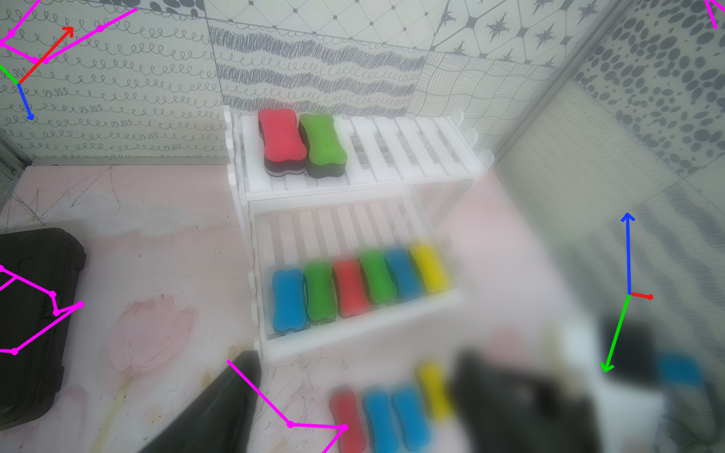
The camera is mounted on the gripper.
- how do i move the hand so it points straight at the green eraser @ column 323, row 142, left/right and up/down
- 3.3 cm to the left; 3.9 cm up
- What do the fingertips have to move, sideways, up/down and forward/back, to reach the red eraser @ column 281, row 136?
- 7.3 cm to the left; 4.6 cm up; 18.7 cm forward
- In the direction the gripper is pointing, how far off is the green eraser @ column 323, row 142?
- 19.2 cm
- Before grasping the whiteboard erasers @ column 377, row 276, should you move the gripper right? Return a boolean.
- true
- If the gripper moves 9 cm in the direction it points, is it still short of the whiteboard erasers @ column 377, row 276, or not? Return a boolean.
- true
